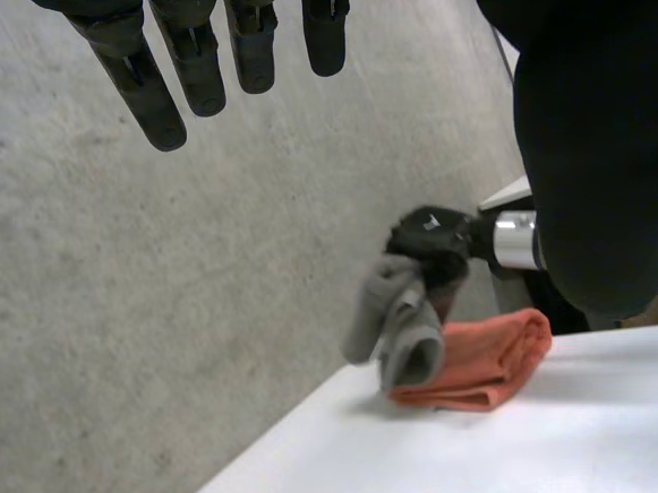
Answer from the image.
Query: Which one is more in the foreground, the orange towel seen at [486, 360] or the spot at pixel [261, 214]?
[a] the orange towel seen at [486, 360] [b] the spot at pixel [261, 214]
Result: [a] the orange towel seen at [486, 360]
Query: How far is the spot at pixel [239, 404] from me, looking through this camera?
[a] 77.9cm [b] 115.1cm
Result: [a] 77.9cm
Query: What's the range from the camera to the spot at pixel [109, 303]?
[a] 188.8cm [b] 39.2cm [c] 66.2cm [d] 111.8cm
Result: [c] 66.2cm
